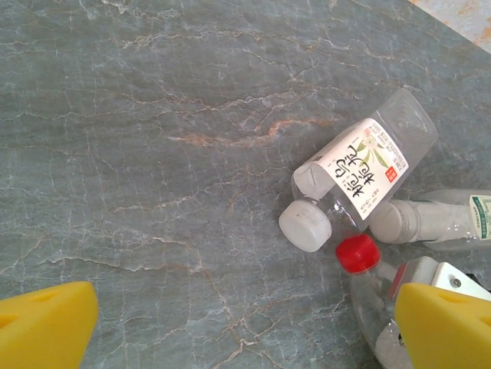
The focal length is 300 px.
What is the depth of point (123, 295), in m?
0.201
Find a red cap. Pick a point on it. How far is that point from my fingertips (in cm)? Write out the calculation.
Where the fingertips would meet: at (245, 297), depth ≈ 9.4 cm
Red cap: at (358, 252), depth ≈ 24.9 cm
Forward = object depth - fingertip depth = 24.9 - 9.4 = 15.5 cm
Right of the fingertips ≈ 9.6 cm
Down from the fingertips ≈ 2.1 cm
Straight-line distance = sqrt(forward^2 + right^2 + down^2) = sqrt(15.5^2 + 9.6^2 + 2.1^2) = 18.4 cm
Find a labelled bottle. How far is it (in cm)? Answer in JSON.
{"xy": [360, 173], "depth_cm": 24.7}
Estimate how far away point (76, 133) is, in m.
0.211
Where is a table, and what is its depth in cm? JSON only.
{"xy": [154, 115], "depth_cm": 23.7}
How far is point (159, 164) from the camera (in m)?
0.231
